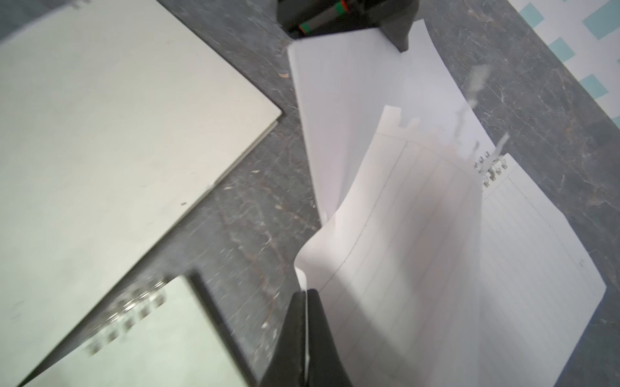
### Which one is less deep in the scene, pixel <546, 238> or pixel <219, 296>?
Pixel <219, 296>

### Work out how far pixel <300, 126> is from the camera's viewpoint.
Around 194 millimetres

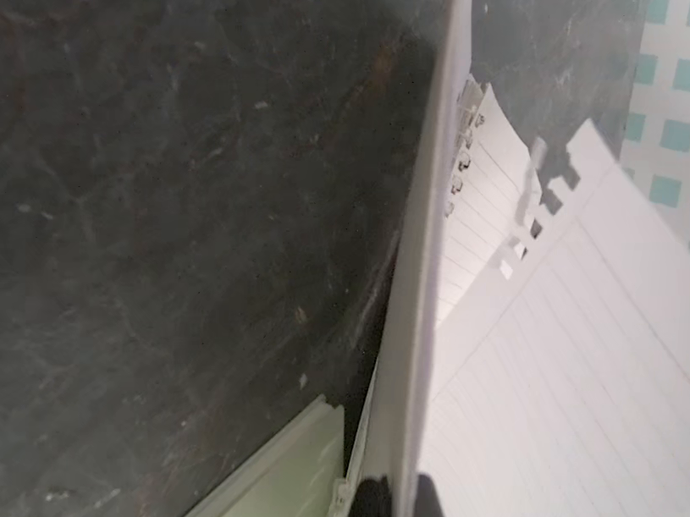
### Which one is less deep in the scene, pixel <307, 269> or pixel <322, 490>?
Pixel <307, 269>

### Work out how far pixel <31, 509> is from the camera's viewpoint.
Around 131 millimetres

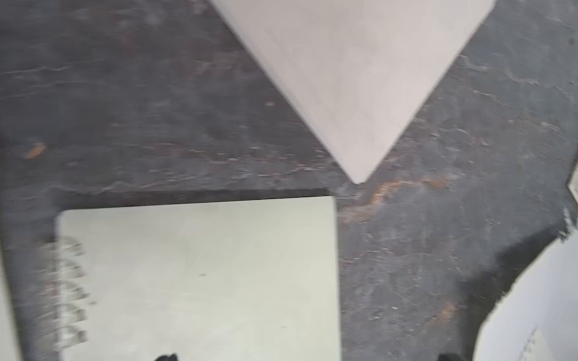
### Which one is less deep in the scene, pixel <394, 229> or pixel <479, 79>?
Pixel <394, 229>

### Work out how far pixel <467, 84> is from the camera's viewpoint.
Around 279 millimetres

